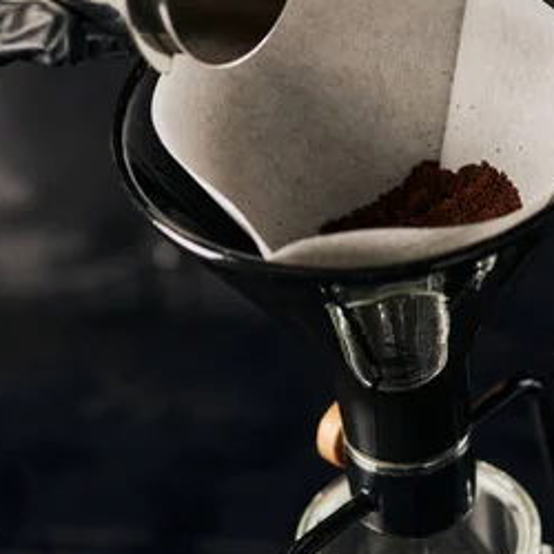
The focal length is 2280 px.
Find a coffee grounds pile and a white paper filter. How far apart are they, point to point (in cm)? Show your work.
Coffee grounds pile: at (437, 200), depth ≈ 56.3 cm
White paper filter: at (384, 105), depth ≈ 57.8 cm
Offset in the image plane ≈ 2.7 cm
Depth offset = 57.8 - 56.3 = 1.5 cm
Distance = sqrt(offset in the image plane^2 + depth offset^2) = sqrt(2.7^2 + 1.5^2) = 3.1 cm
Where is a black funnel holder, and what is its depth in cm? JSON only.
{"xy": [380, 320], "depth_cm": 50.9}
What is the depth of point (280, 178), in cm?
56.7
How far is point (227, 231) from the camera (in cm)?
51.5
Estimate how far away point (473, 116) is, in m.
0.572
